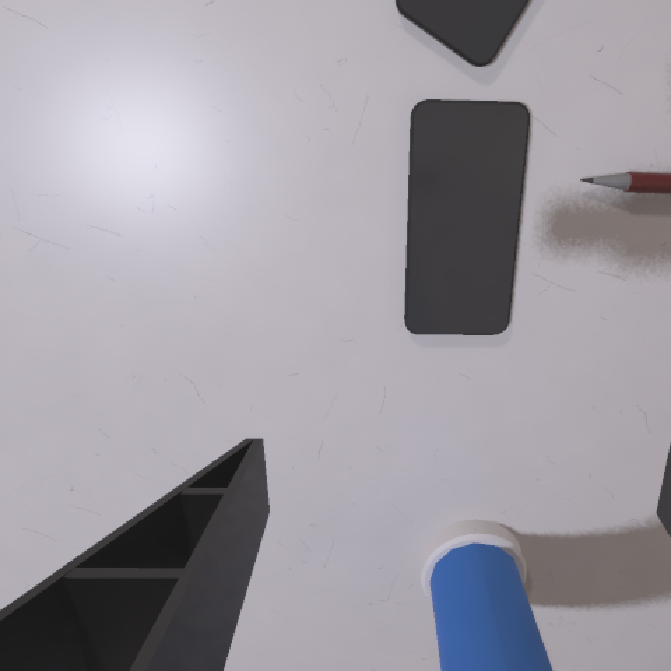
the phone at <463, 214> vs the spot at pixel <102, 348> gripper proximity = The phone at <463, 214>.
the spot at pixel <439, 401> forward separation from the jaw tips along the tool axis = 282 mm.
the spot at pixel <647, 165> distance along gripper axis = 288 mm.
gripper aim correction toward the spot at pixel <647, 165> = Right 153 mm / up 44 mm.
